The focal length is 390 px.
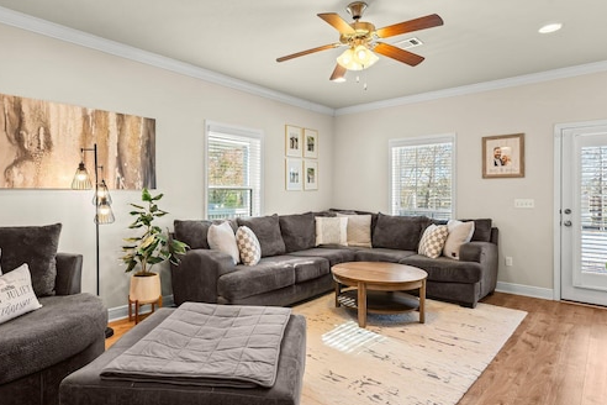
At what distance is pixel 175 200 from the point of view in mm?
4059

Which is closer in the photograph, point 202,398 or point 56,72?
point 202,398

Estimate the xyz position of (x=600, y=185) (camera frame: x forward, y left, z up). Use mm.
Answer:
(4276, -3113, 175)

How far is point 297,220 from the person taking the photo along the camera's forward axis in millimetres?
5040

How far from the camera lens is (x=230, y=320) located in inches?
85.6

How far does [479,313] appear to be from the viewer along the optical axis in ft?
12.9

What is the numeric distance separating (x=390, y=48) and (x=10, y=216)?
320 centimetres

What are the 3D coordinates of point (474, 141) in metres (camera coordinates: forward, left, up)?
(5.08, -2.17, 0.78)

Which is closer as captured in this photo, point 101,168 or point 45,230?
point 45,230

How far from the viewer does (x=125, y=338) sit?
6.33 ft

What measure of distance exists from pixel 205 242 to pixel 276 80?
7.16 ft

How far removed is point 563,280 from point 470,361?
239 cm

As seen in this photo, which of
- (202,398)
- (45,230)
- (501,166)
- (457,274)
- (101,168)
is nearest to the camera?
(202,398)

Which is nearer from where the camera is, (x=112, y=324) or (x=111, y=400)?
(x=111, y=400)

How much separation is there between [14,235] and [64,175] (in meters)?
0.74

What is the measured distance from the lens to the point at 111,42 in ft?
11.3

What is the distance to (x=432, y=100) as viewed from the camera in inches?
212

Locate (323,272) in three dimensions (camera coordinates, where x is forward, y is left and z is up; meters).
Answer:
(4.34, -0.22, -0.78)

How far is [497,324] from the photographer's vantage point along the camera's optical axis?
143 inches

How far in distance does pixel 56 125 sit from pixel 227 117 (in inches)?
76.8

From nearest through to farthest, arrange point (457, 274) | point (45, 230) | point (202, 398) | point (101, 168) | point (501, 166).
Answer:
1. point (202, 398)
2. point (45, 230)
3. point (101, 168)
4. point (457, 274)
5. point (501, 166)

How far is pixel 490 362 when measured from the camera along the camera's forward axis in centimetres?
284

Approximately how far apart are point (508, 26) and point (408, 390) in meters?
2.94
